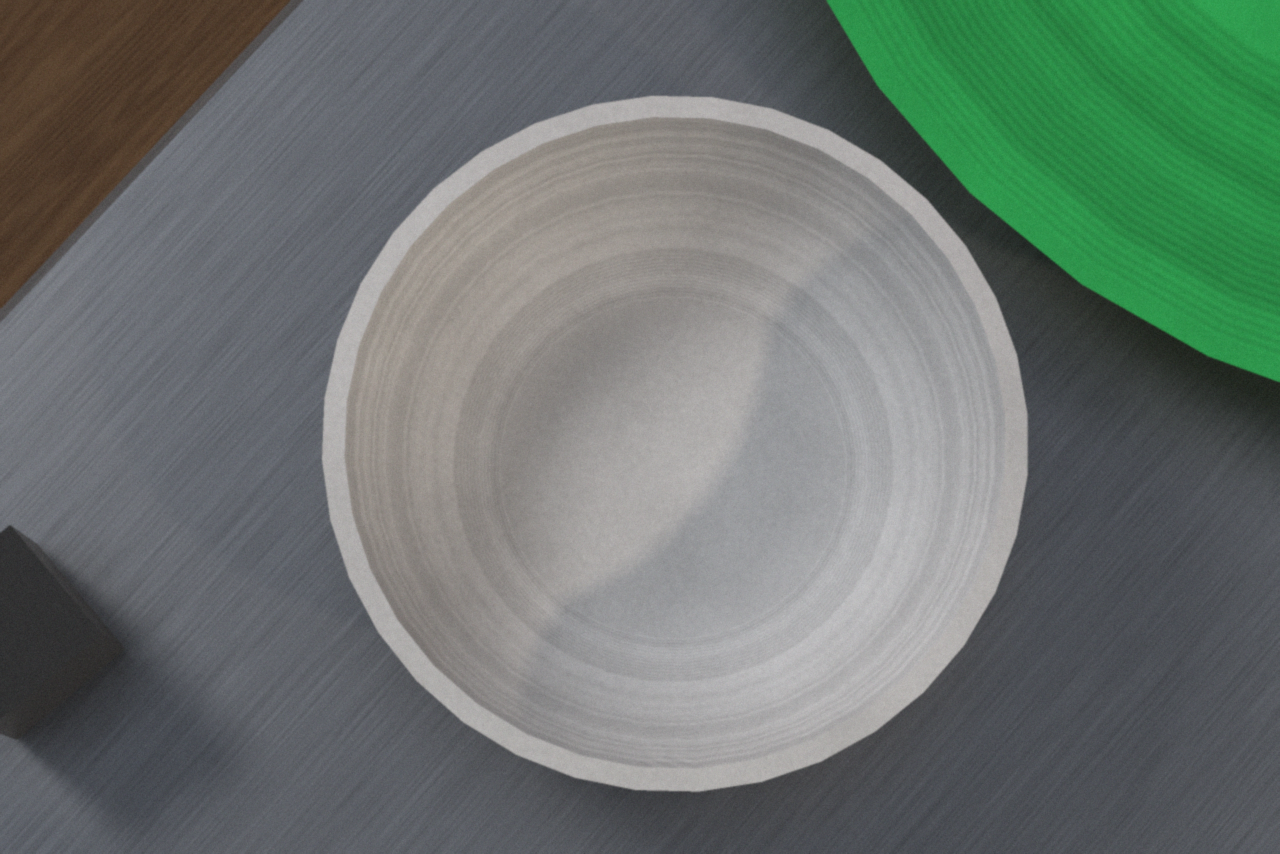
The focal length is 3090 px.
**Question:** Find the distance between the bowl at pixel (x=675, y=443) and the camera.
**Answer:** 43.8 centimetres

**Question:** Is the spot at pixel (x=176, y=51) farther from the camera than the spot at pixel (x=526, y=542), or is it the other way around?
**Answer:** the spot at pixel (x=176, y=51)

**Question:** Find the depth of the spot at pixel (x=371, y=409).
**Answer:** 42.1 centimetres

